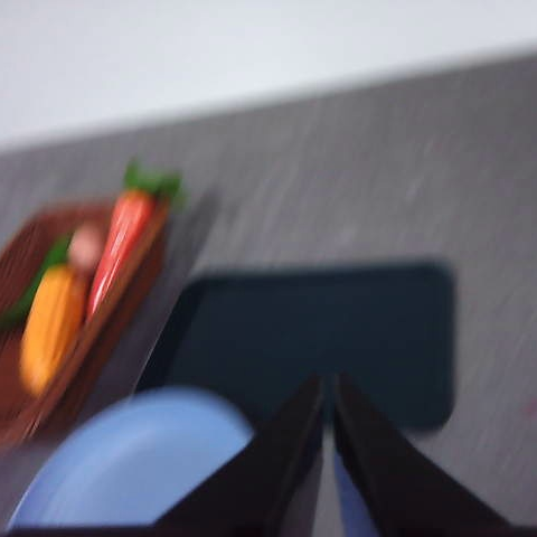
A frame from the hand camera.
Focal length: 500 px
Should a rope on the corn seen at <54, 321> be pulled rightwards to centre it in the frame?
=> yes
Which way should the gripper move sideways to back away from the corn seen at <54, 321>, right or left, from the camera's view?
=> right
